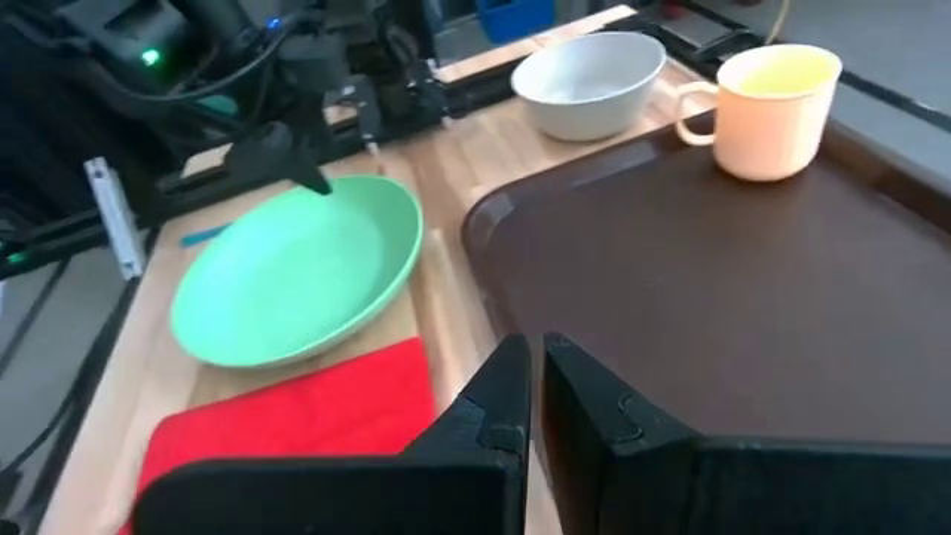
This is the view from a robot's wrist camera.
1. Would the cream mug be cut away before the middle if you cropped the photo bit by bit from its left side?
No.
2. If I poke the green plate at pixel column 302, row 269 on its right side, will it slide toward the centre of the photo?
No.
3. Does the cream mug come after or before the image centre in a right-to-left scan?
Before.
